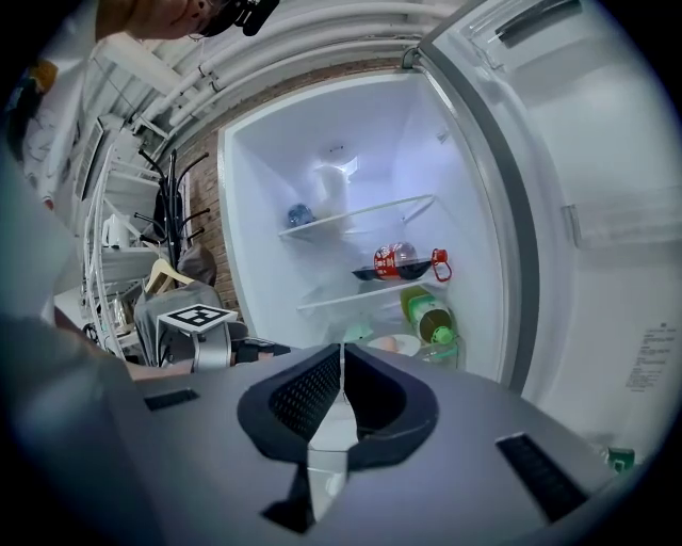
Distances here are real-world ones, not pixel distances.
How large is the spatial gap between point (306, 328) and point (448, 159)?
0.53 meters

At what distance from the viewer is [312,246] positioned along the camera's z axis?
66.0 cm

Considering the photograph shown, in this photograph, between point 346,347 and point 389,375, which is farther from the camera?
point 346,347

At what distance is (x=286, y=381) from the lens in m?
0.06

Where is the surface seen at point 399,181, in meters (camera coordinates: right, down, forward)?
(0.204, -0.323, 0.523)

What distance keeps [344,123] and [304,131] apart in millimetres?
95

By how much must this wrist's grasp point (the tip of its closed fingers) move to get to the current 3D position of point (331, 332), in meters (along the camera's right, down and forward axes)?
(-0.036, 0.195, 0.525)

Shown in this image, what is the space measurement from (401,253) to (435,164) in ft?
0.72

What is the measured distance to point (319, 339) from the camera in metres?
0.52

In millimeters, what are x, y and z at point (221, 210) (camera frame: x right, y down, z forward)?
(-229, -114, 252)

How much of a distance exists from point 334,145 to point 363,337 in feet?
1.86

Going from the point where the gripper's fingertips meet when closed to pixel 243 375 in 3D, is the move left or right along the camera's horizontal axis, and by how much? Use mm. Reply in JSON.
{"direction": "left", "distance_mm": 40}

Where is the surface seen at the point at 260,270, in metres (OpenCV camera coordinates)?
(-0.161, -0.002, 0.298)

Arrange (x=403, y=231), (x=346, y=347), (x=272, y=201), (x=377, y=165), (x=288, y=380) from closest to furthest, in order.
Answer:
1. (x=288, y=380)
2. (x=346, y=347)
3. (x=272, y=201)
4. (x=377, y=165)
5. (x=403, y=231)

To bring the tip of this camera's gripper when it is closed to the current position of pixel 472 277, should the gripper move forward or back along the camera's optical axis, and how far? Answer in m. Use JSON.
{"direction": "forward", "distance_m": 0.167}

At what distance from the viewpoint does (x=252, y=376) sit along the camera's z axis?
6.1cm

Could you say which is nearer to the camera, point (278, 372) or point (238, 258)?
point (278, 372)

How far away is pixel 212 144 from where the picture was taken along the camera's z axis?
783 mm

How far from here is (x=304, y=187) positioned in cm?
51.6

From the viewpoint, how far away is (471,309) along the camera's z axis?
0.29m

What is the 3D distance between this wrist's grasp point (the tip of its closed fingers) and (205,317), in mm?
127

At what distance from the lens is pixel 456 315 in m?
0.35

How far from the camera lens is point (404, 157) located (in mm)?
412

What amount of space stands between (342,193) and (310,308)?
0.38 metres

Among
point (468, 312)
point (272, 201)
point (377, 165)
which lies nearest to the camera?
point (468, 312)

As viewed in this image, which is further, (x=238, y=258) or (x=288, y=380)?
(x=238, y=258)

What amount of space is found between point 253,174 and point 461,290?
54.6 cm
